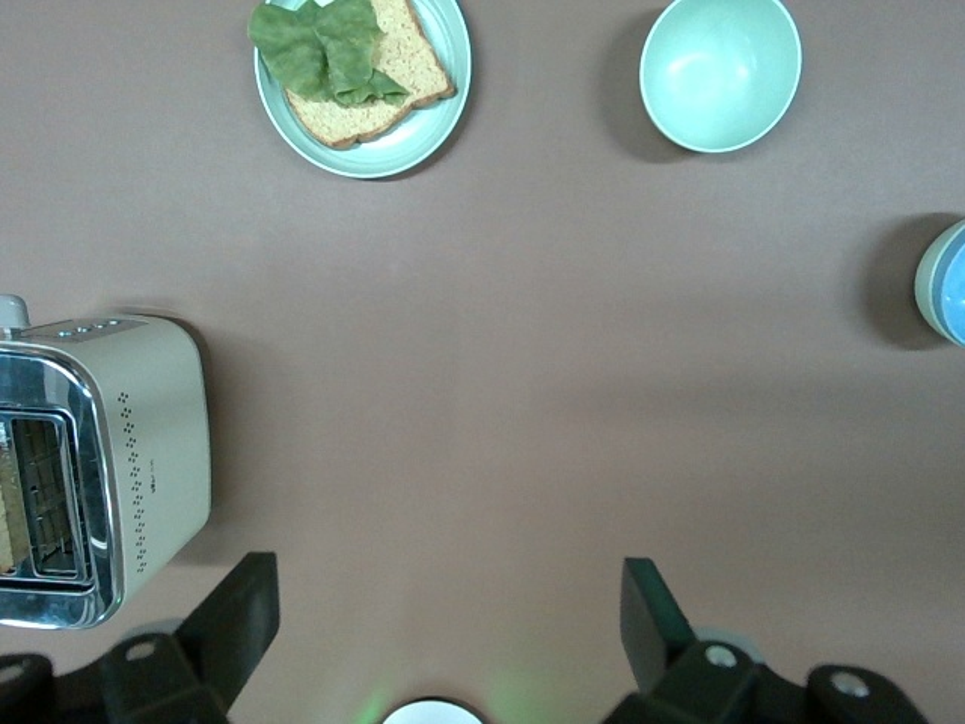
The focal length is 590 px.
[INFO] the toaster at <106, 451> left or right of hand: Left
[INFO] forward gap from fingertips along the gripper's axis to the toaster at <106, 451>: 30.1 centimeters
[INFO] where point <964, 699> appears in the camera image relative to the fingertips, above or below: Below
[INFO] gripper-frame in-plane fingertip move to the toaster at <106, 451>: Left: 29.7 centimeters, then down: 3.1 centimeters
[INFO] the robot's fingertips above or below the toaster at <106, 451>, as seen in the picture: Below
